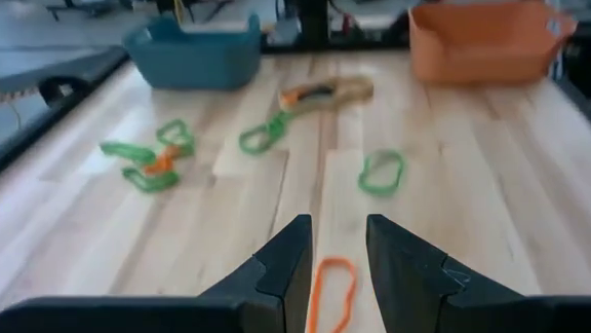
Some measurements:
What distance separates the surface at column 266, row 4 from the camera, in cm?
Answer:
It's roughly 358.7 cm from the lens.
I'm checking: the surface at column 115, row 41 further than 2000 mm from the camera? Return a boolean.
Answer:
True
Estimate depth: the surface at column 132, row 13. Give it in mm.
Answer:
About 3885 mm from the camera.
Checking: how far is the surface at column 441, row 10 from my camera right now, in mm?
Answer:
About 527 mm.
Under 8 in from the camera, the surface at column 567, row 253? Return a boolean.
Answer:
False
